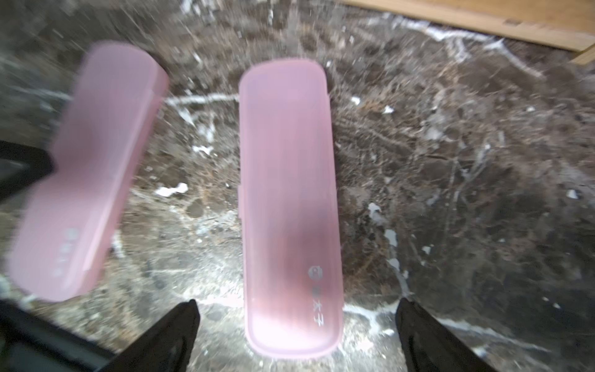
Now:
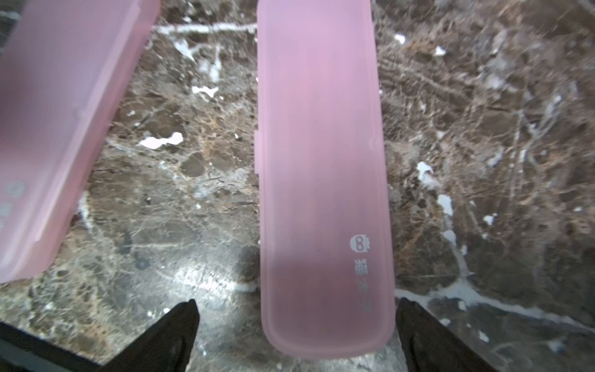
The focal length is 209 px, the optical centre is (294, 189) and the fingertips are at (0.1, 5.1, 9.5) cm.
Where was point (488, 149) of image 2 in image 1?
[427, 191]
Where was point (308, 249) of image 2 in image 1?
[278, 277]
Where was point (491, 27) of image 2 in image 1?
[431, 87]
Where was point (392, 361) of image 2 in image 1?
[347, 361]
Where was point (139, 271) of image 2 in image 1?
[158, 290]
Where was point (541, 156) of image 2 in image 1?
[472, 196]
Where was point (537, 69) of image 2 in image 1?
[470, 122]
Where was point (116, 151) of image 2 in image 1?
[139, 199]
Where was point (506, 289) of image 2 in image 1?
[440, 306]
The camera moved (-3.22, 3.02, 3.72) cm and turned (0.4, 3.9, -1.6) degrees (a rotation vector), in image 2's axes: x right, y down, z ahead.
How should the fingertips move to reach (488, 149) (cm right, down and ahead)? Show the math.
Same point in image 1: (427, 191)
Lens distortion: small
Corrected for the turn = (427, 191) rotated by (-0.4, -3.9, 1.6) degrees = (408, 196)
Disparity in x = 408 - 488 = -80 px
Pixels from centre = 408 - 294 = 114 px
Depth = (focal length · move right - pixels from centre · move ahead) / disparity = (209 · (-3.22) - 114 · 3.72) / (-80) = (-672.98 - 424.08) / (-80) = -1097.06 / (-80) = 13.7 cm
Right of the camera ≈ 12.8 cm
Down from the camera ≈ -2.5 cm
Offset = (right, down, depth) - fingertips = (12.8, -2.5, 13.7) - (0.1, 5.1, 9.5) = (12.7, -7.6, 4.2) cm
Between the fingers? no
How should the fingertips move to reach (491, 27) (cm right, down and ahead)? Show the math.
Same point in image 1: (431, 87)
Lens distortion: small
Corrected for the turn = (431, 87) rotated by (-0.4, -3.9, 1.6) degrees = (414, 96)
Disparity in x = 414 - 491 = -77 px
Pixels from centre = 414 - 294 = 120 px
Depth = (focal length · move right - pixels from centre · move ahead) / disparity = (209 · (-3.22) - 120 · 3.72) / (-77) = (-672.98 - 446.4) / (-77) = -1119.38 / (-77) = 14.5 cm
Right of the camera ≈ 13.7 cm
Down from the camera ≈ -10.5 cm
Offset = (right, down, depth) - fingertips = (13.7, -10.5, 14.5) - (0.1, 5.1, 9.5) = (13.6, -15.6, 5.0) cm
Between the fingers? no
